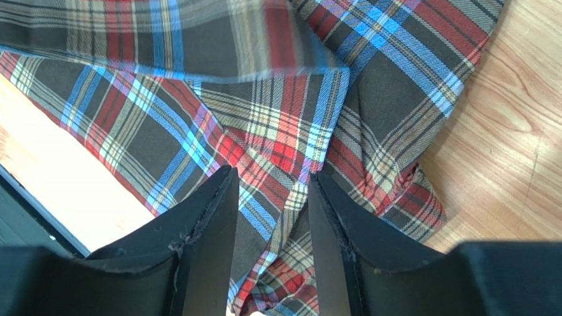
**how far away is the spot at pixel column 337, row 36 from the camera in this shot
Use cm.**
27.5cm or so.

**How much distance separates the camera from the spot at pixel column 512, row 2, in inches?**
Maybe 9.3in.

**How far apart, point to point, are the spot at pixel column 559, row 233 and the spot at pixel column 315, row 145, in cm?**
About 16.4cm, straight-line.

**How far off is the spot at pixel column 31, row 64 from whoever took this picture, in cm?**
I'd say 37.2cm.

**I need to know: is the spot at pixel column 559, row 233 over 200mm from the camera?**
Yes.

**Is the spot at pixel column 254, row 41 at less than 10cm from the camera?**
No.

